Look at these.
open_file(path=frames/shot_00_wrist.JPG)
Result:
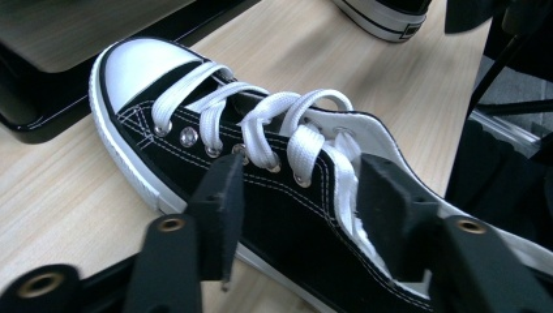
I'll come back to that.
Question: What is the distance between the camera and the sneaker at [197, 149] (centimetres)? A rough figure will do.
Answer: 14 cm

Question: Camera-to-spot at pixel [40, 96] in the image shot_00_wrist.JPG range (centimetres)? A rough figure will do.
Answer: 18 cm

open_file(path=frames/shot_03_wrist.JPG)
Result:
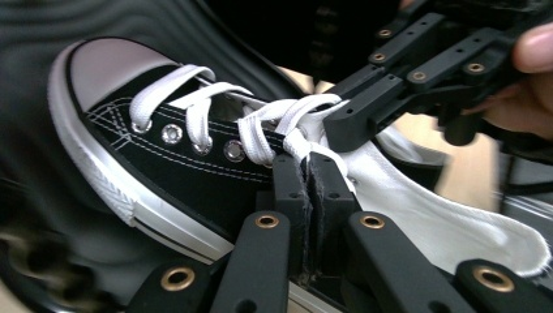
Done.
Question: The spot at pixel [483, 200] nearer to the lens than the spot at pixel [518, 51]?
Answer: no

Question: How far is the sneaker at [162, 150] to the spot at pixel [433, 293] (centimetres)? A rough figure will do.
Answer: 11 cm

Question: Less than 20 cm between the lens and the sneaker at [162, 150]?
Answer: yes

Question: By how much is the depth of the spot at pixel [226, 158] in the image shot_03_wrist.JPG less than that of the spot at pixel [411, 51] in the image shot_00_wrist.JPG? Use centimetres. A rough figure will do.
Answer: 18 cm

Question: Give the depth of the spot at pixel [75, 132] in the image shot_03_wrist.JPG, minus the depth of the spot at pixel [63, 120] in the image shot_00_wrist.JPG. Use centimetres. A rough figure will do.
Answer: -6 cm

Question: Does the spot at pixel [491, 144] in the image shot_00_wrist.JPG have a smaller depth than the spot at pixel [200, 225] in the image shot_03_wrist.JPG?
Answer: no

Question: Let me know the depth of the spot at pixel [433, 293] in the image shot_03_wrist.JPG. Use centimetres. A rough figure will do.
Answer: 5 cm

